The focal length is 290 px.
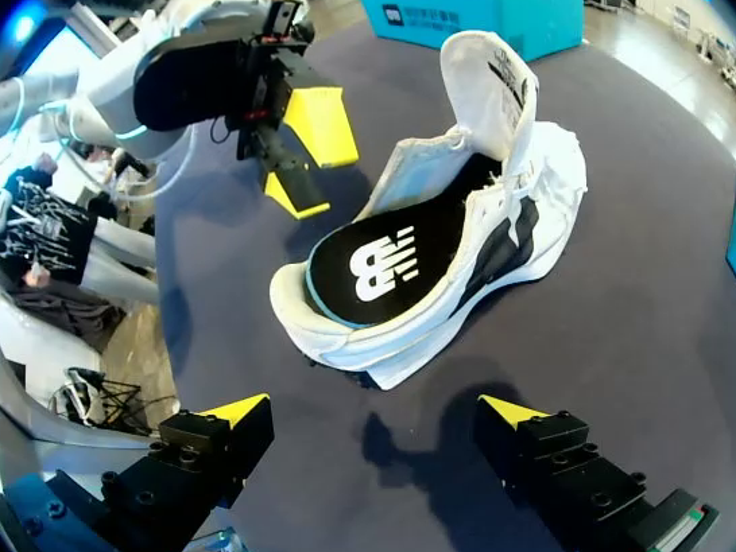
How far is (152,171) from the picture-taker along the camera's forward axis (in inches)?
111.40

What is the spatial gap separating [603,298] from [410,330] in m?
0.177

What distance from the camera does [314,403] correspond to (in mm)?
226

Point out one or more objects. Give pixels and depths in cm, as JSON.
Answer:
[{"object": "black insole", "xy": [390, 265], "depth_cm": 16.0}, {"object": "shoe", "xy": [489, 221], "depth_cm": 13.1}]

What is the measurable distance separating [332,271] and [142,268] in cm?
198.9

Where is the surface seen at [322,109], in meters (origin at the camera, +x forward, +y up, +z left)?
(0.119, 0.081, 0.022)

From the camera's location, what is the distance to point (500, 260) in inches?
6.19

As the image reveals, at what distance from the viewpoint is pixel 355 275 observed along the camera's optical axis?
0.499 feet

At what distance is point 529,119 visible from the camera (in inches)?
3.51

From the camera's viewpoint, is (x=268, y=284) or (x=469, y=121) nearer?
(x=469, y=121)

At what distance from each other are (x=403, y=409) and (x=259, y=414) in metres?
0.140

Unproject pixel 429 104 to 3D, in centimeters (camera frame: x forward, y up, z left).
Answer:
(32.5, 23.2, -8.0)

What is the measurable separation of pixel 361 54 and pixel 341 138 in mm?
523

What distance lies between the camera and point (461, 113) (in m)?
0.141

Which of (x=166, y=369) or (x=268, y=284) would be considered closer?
(x=268, y=284)

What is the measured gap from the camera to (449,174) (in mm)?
178

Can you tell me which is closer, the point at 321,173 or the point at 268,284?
the point at 268,284

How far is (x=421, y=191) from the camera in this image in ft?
0.591
